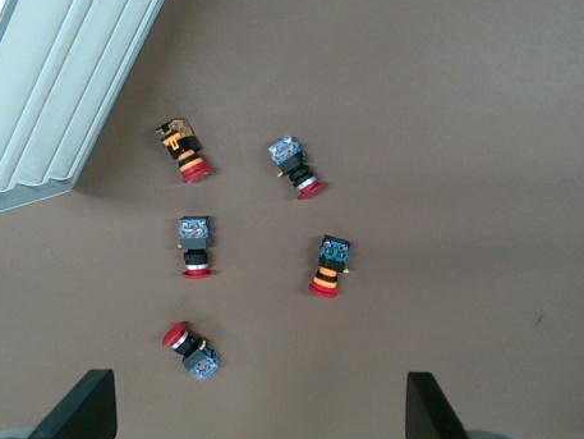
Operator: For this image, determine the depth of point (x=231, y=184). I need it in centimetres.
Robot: 63.5 cm
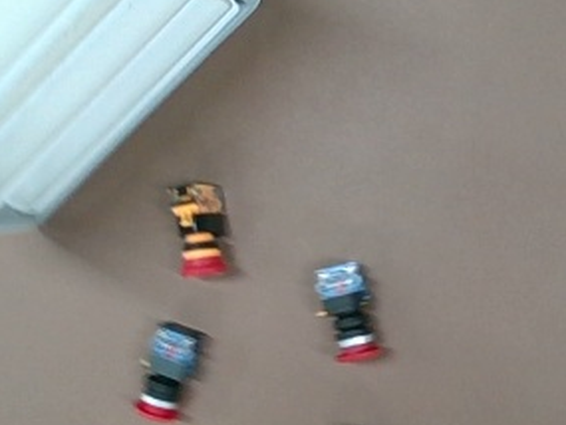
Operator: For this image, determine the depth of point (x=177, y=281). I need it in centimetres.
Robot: 66.4 cm
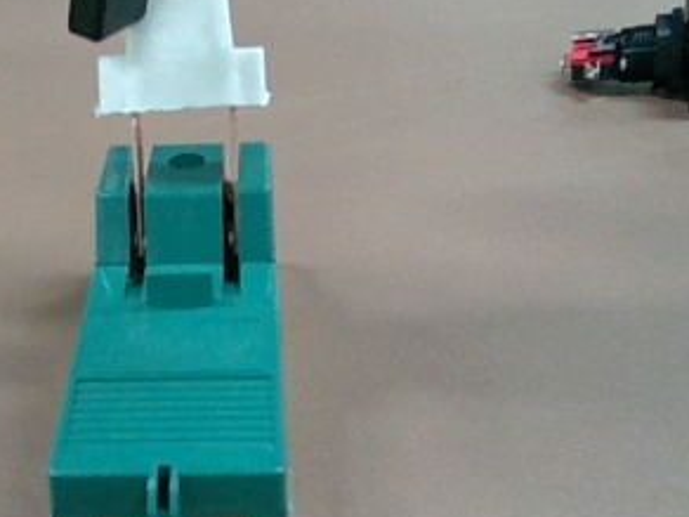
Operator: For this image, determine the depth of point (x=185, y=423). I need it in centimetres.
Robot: 16.5 cm
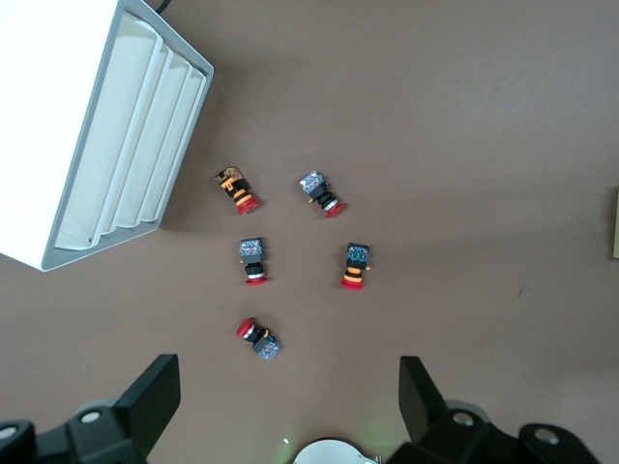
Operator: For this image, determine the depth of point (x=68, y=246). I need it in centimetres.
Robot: 40.7 cm
